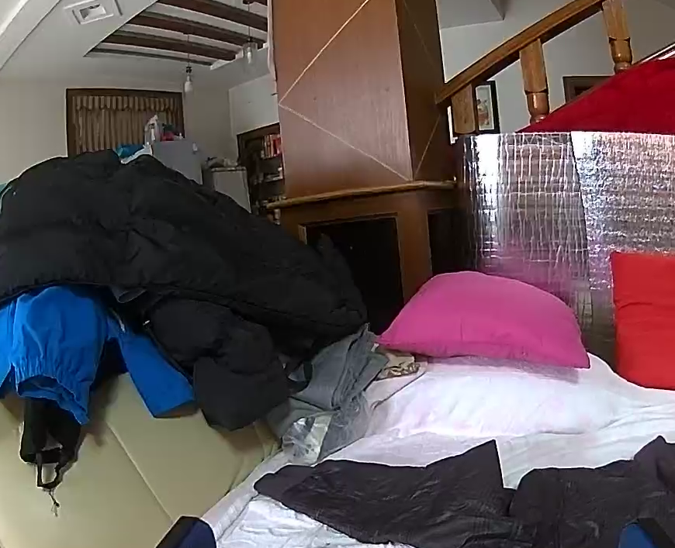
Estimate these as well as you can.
Tell me the distance between the camera and the spot at <243, 535>. Measure in centimetres. Round it. Return JSON.
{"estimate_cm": 58}
Looking at this photo, would you say the spot at <237, 225> is nearer to the camera than the spot at <44, 267>? Return JSON.
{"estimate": false}
what is distance between the spot at <44, 267> and the spot at <34, 300>
Measure in centimetres. Round it. Return JSON.
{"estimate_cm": 5}
please estimate depth for the spot at <180, 153>
Measure in centimetres. Round it. Return JSON.
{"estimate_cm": 426}
Report the depth value at the spot at <540, 472>. Measure in centimetres. Round it. Return JSON.
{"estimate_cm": 54}
closest to cam between the spot at <440, 523> and the spot at <34, 300>? Return JSON.
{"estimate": "spot at <440, 523>"}
how far is it the spot at <243, 535> to the spot at <440, 523>
Measure in centimetres. Round it. Return JSON.
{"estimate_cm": 30}
